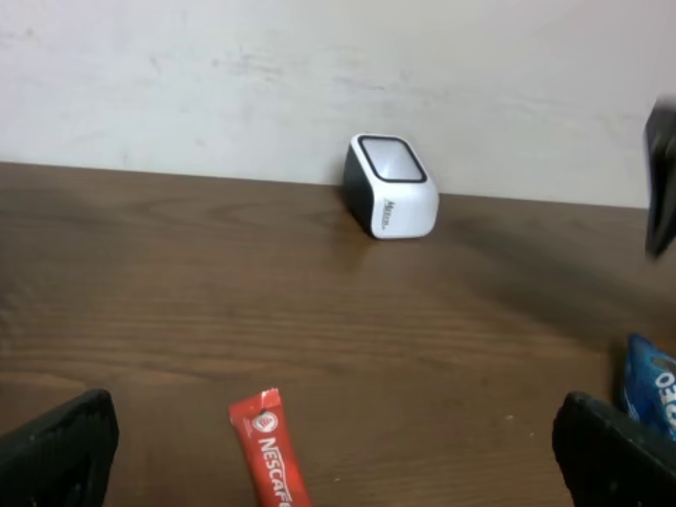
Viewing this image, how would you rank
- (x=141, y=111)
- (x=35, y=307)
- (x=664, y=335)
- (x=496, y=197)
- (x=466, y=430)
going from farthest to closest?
(x=496, y=197) → (x=141, y=111) → (x=664, y=335) → (x=35, y=307) → (x=466, y=430)

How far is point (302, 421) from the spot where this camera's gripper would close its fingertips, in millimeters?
220

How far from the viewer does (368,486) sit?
0.887 feet

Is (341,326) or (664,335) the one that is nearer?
(341,326)

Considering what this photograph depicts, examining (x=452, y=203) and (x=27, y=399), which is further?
(x=452, y=203)

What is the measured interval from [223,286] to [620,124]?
659mm

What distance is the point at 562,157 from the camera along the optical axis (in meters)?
0.715

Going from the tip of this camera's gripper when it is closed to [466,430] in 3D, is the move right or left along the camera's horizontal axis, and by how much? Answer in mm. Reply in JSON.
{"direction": "right", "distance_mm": 92}

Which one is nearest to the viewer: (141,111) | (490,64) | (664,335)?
(664,335)

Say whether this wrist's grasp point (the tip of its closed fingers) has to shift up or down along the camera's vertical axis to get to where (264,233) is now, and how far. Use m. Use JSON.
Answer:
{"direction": "up", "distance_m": 0.056}

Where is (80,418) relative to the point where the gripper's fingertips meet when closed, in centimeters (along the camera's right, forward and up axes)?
(-4.7, -0.9, 0.2)

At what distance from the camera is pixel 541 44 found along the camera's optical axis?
24.12 inches

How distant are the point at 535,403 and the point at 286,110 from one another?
1.421 feet

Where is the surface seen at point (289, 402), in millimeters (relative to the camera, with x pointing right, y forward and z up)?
(-33, 312, -102)

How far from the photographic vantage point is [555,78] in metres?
0.644

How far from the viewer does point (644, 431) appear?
0.074 m

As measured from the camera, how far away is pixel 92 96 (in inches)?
20.50

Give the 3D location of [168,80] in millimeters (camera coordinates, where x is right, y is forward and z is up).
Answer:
(-199, 531, 202)

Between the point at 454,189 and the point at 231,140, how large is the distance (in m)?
0.339

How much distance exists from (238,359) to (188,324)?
0.055 metres

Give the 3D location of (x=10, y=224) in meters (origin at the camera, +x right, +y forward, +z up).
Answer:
(-0.310, 0.426, 0.027)

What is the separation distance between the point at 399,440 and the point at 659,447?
252 mm

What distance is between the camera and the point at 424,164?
2.191 feet

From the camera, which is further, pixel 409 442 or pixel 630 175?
pixel 630 175

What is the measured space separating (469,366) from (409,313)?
0.246 feet

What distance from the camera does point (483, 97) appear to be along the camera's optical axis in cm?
63.4

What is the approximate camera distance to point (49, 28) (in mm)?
478
